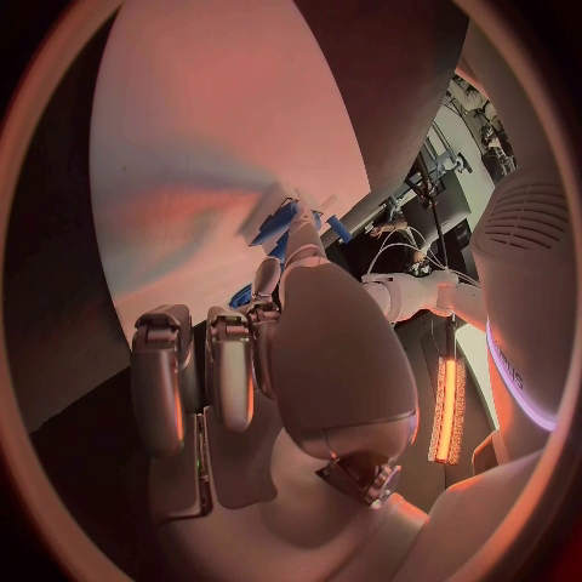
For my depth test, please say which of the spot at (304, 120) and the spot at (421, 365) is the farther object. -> The spot at (421, 365).
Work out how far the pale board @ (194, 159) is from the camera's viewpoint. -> 57 mm.
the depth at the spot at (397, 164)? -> 245 mm.
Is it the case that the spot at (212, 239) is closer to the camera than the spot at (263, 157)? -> No.
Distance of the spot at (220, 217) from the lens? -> 105 mm.
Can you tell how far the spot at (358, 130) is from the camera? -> 104 mm.
